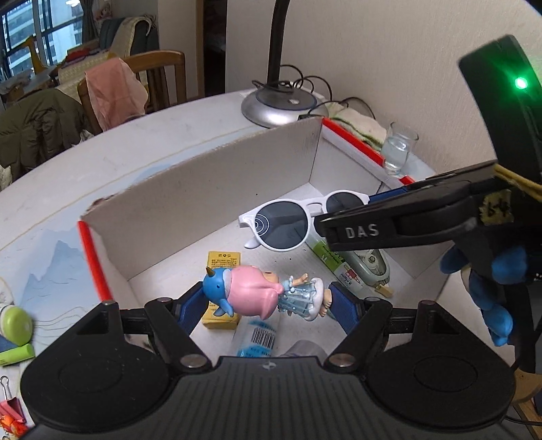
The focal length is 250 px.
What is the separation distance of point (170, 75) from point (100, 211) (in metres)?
1.99

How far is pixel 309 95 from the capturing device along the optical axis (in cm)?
48.7

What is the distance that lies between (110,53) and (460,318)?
8.855 feet

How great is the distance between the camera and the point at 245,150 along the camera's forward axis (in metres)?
0.24

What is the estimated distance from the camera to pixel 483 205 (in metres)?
0.08

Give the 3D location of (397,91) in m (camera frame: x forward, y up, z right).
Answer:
(0.465, 0.306, 0.293)

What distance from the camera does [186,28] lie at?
1.41m

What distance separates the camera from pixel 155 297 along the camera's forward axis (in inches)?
9.30

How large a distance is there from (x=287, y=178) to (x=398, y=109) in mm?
387

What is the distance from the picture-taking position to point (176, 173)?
0.20m

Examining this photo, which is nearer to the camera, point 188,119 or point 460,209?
point 460,209

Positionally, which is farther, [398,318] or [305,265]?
[305,265]

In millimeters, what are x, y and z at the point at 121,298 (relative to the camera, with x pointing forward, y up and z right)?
(166, -56, -112)

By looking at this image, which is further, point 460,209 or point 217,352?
point 217,352

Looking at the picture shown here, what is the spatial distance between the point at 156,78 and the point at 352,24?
4.761 ft

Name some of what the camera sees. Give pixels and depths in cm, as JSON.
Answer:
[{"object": "pink figurine", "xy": [252, 297], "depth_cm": 12.3}, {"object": "red-edged cardboard box", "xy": [203, 190], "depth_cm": 23.8}, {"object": "worktop", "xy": [111, 159], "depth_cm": 36.8}, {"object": "yellow packet", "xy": [224, 259], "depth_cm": 23.7}, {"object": "correction-tape dispenser", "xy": [372, 264], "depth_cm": 26.6}]

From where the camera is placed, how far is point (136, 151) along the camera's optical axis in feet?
1.26

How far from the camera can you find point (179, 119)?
1.482 feet
